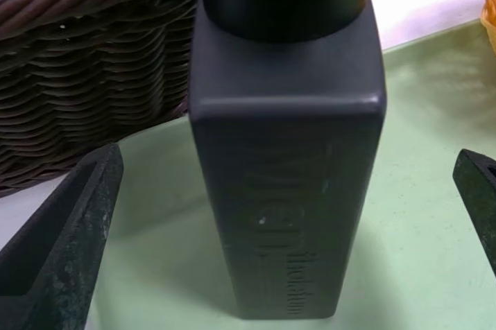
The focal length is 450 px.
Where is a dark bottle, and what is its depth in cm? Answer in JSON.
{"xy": [288, 184], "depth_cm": 8.5}
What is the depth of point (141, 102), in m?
0.172
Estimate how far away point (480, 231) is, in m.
0.112
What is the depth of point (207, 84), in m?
0.074
